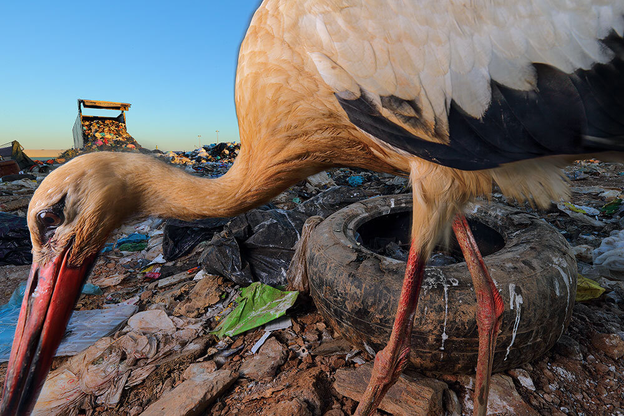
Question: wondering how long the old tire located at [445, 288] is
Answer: 567 mm

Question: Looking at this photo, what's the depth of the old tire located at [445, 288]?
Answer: 803 mm

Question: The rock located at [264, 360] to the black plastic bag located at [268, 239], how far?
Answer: 423 mm

